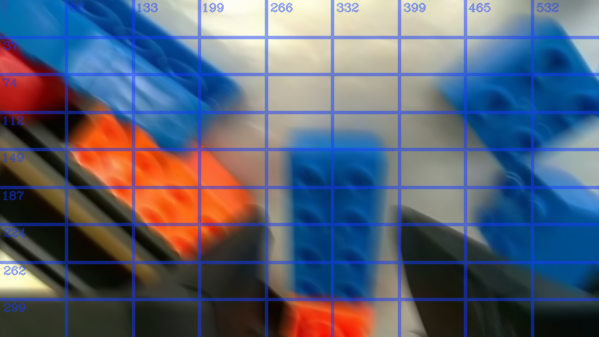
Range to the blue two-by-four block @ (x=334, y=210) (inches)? 4.6 inches
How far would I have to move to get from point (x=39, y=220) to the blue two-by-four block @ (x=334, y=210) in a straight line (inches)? 5.0 inches
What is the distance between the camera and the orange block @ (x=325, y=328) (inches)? 5.7 inches
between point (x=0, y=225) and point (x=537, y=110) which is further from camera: point (x=0, y=225)
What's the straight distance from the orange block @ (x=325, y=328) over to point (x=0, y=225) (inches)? 5.7 inches
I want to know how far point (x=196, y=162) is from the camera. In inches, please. 5.0 inches
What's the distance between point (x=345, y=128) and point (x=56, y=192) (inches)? 4.8 inches
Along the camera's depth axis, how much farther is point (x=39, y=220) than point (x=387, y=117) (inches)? 0.8 inches
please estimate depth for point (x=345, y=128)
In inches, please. 5.1 inches
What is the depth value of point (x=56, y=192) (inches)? 5.6 inches
